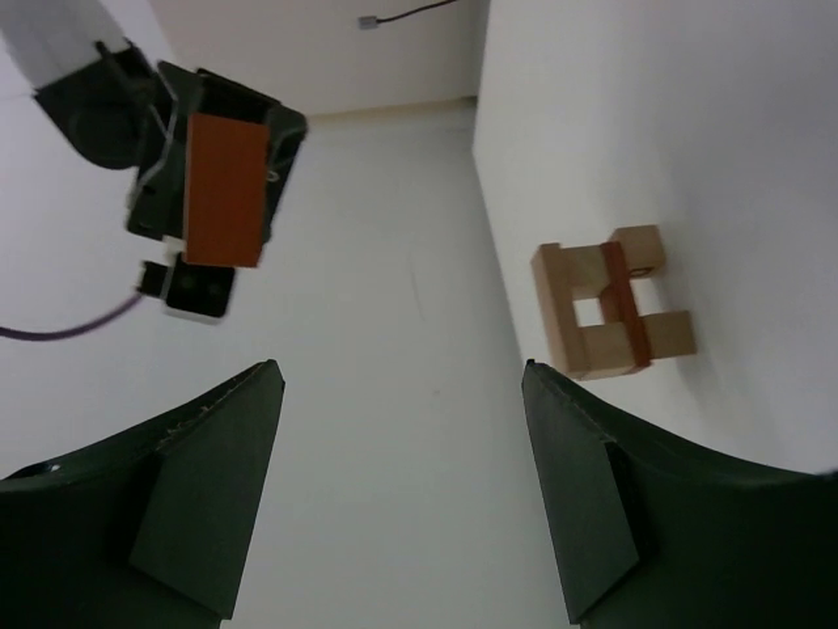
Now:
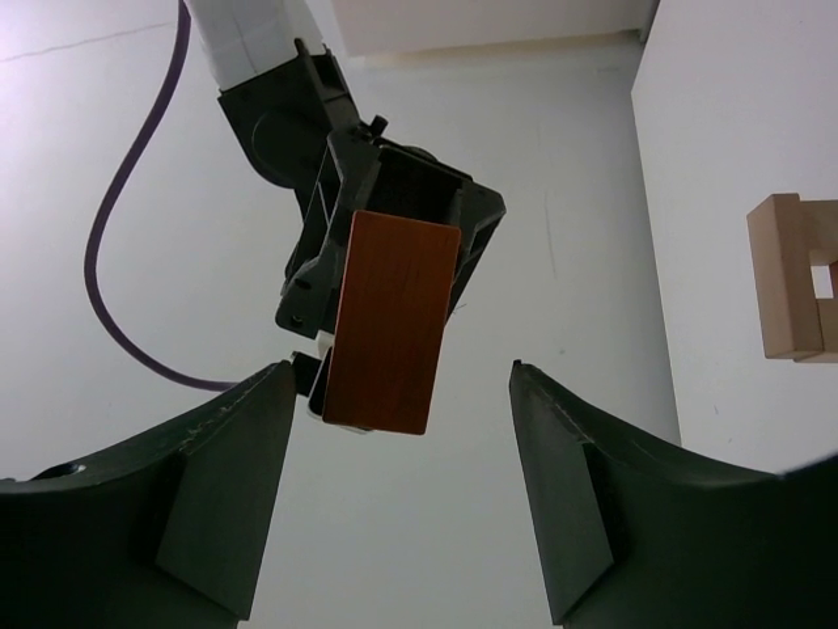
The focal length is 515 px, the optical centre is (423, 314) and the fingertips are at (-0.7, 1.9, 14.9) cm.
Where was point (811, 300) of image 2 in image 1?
[575, 329]
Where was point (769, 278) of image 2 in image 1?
[546, 313]
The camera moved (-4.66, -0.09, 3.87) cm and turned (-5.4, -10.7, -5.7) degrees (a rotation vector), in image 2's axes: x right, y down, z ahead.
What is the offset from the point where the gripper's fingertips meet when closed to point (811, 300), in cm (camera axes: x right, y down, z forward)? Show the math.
Match in image 1: (575, 329)
Lens distortion: small
With the camera's turn undone = (575, 329) rotated by (5.4, 10.7, 5.7) degrees = (687, 301)
Shift in x = 687 - 811 = -124 px
Pixels from centre = 687 - 423 = 264 px
Depth = (focal length * move right - pixels from centre * move ahead) / shift = (515 * (-4.66) - 264 * 3.87) / (-124) = (-2399.9 - 1021.68) / (-124) = -3421.58 / (-124) = 27.6 cm
Right of the camera ≈ 21.0 cm
Down from the camera ≈ -0.8 cm
From the fingertips = (right, down, depth) - fingertips = (21.0, -0.8, 27.6) - (-0.7, 1.9, 14.9) = (21.7, -2.7, 12.7) cm
Between the fingers? no
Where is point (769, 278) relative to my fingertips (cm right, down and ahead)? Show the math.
Match in image 1: (546, 313)
Lens distortion: small
With the camera's turn undone = (546, 313) rotated by (5.4, 10.7, 5.7) degrees = (656, 281)
Shift in x = 656 - 769 = -113 px
Pixels from centre = 656 - 423 = 233 px
Depth = (focal length * move right - pixels from centre * move ahead) / shift = (515 * (-4.66) - 233 * 3.87) / (-113) = (-2399.9 - 901.71) / (-113) = -3301.61 / (-113) = 29.2 cm
Right of the camera ≈ 19.8 cm
Down from the camera ≈ -2.1 cm
From the fingertips = (right, down, depth) - fingertips = (19.8, -2.1, 29.2) - (-0.7, 1.9, 14.9) = (20.5, -4.0, 14.3) cm
Between the fingers? no
